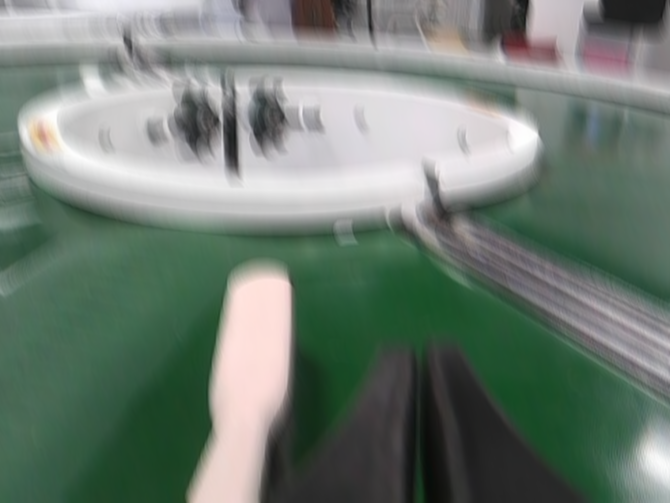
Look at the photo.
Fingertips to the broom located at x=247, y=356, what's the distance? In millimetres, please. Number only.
248

